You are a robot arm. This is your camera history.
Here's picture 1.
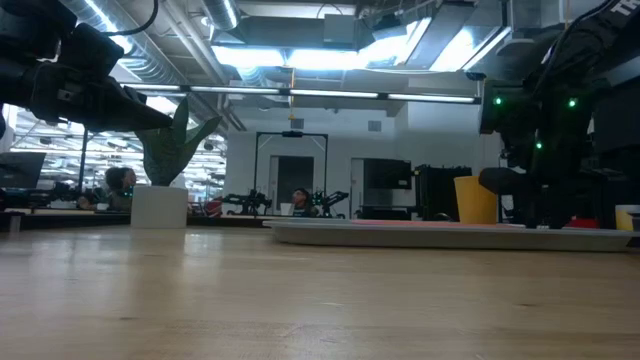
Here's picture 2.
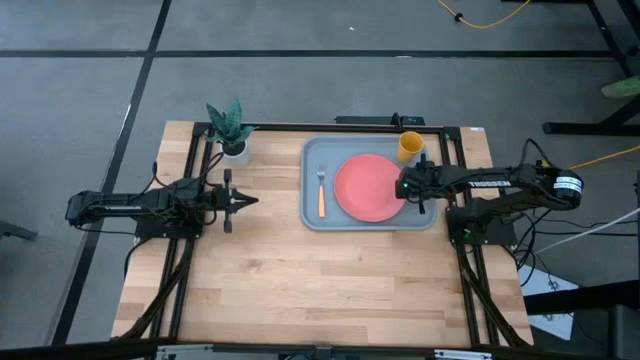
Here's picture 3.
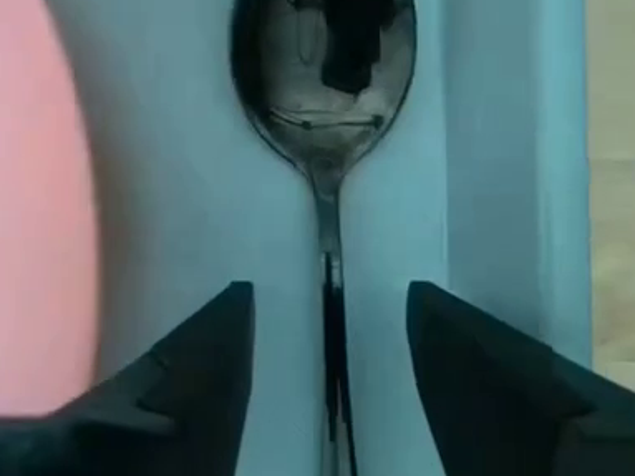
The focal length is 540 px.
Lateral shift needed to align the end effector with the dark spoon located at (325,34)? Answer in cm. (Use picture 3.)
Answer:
left: 0.2 centimetres
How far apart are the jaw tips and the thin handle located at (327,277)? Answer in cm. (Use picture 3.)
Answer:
around 0.8 centimetres
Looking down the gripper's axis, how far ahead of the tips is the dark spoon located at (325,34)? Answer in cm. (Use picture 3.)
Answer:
around 2.4 centimetres
